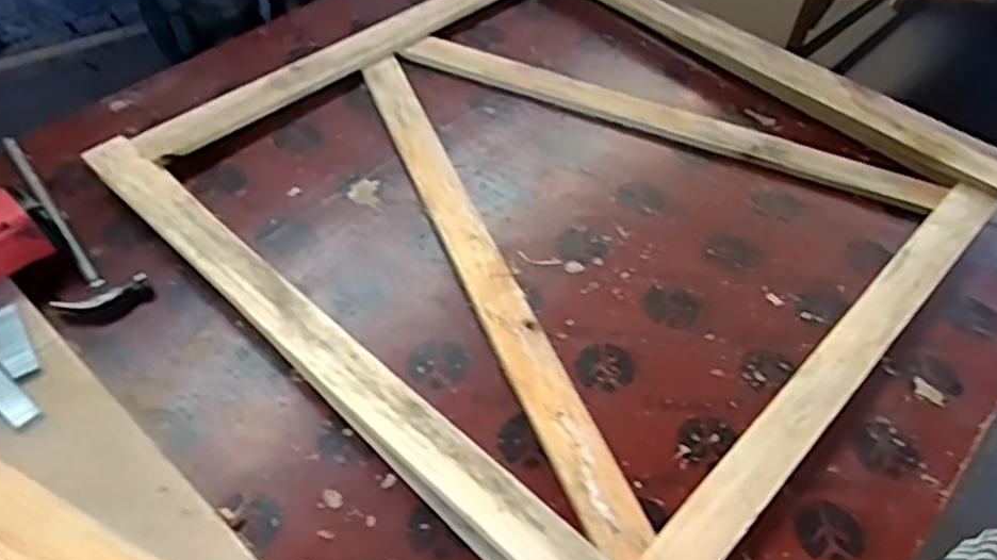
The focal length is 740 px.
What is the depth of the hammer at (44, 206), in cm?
93.9
